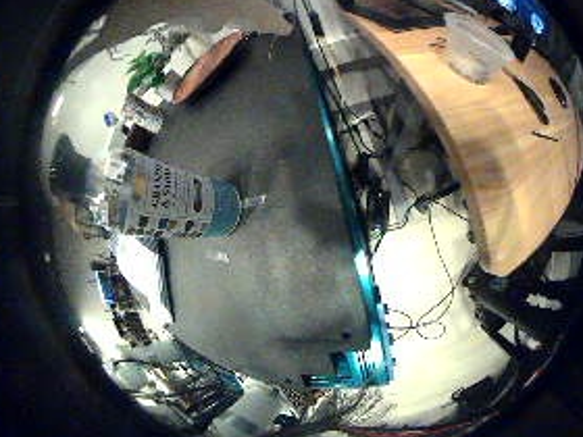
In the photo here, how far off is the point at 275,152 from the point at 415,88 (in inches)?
8.46

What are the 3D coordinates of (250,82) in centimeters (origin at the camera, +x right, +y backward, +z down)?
(-8.7, -21.7, -23.8)

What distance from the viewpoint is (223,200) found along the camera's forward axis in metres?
0.17

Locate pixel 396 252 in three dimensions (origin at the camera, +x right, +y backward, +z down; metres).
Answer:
(0.597, -0.790, 0.227)

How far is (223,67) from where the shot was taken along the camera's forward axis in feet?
0.78

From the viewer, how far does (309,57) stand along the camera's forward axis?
0.18 metres

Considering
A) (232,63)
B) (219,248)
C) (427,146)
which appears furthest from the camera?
(427,146)

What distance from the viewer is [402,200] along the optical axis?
750 mm

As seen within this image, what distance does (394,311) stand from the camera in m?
0.76

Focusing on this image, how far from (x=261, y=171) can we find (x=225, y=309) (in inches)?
7.70

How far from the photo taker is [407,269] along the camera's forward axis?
2.486ft

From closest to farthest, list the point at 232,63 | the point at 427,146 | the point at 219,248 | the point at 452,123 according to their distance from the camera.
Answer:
the point at 452,123
the point at 219,248
the point at 232,63
the point at 427,146

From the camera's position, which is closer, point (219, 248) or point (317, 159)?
point (317, 159)

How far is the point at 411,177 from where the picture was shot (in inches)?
28.49

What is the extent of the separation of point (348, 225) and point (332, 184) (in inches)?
1.71

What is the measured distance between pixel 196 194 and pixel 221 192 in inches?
1.34

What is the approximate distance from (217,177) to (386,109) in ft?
3.53

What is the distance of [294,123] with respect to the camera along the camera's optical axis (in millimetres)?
169

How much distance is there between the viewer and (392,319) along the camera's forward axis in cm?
77.5

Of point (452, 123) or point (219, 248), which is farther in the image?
point (219, 248)

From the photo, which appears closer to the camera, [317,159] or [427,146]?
[317,159]

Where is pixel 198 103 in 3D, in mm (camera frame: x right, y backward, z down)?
(-244, -292, -262)

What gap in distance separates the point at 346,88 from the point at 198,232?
93.3 cm
